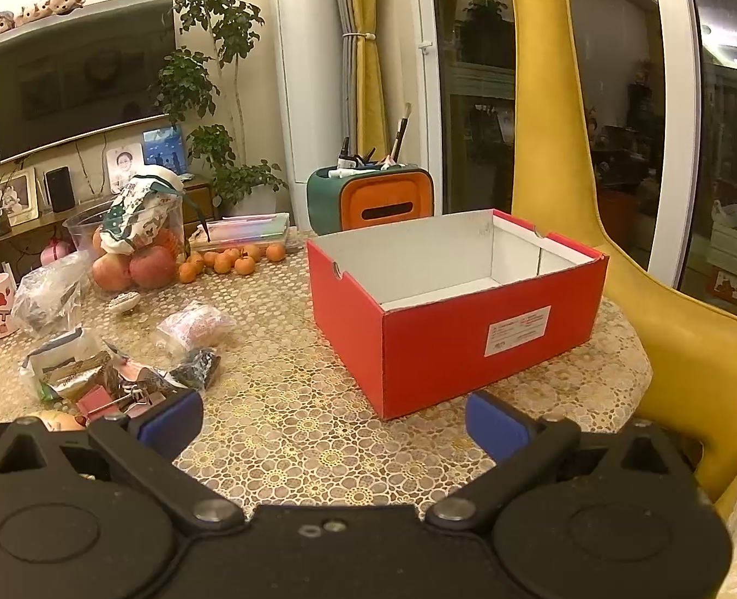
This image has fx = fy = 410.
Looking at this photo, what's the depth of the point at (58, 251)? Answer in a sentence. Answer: The z-distance from the camera to the point at (58, 251) is 143 cm.
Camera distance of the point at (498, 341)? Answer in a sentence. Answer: The picture puts the point at (498, 341) at a depth of 36 cm.
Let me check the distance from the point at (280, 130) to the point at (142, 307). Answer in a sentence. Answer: Taking depth into account, the point at (280, 130) and the point at (142, 307) are 158 cm apart.
